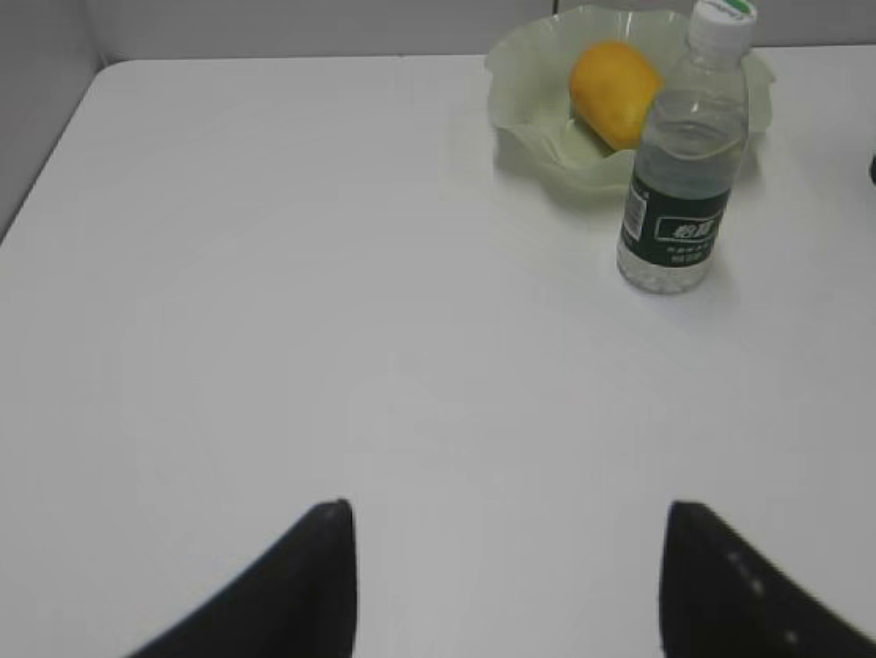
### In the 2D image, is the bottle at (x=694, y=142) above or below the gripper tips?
Above

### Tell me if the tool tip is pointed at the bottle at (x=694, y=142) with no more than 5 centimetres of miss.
No

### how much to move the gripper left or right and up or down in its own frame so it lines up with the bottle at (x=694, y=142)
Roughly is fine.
Right 10 centimetres and up 3 centimetres

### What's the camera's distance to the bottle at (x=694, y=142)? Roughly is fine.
41 centimetres

